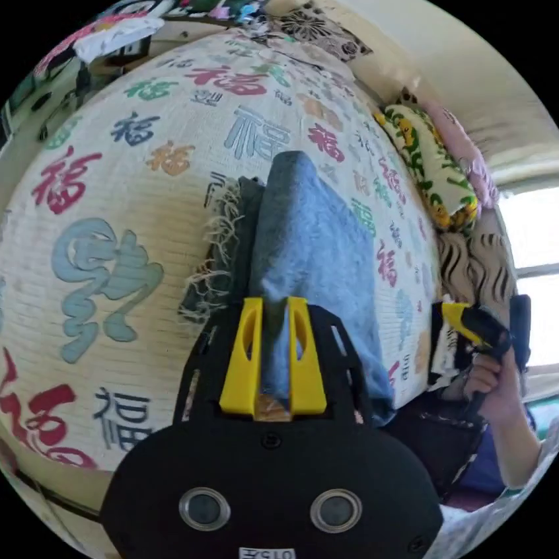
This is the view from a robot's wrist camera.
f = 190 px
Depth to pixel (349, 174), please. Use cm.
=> Roughly 37.9 cm from the viewpoint.
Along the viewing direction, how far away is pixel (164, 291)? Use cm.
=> Maybe 16.4 cm.
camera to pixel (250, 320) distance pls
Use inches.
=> The depth is 3.9 in.
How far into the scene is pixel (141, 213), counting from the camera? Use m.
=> I'd say 0.161 m.
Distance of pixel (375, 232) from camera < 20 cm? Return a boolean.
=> false
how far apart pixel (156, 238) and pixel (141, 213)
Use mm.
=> Somewhere around 37 mm.
